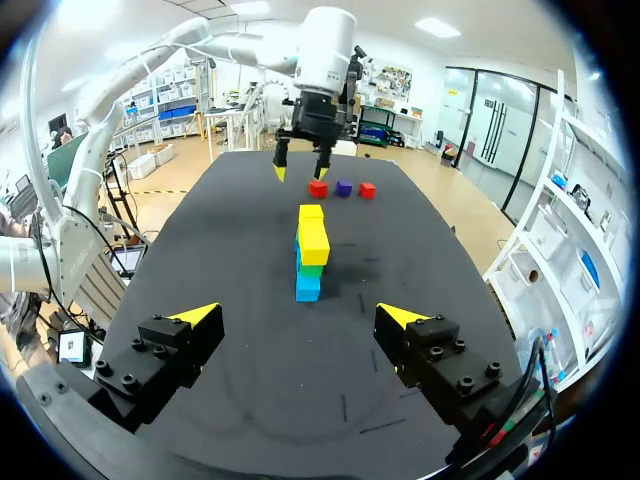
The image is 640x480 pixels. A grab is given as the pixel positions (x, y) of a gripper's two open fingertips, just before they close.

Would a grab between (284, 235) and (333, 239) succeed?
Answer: Yes

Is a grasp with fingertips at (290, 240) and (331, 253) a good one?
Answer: Yes

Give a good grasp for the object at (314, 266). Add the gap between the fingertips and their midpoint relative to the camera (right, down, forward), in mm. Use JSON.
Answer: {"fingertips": [[290, 248], [330, 241]], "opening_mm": 58, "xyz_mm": [6, 16, 289]}

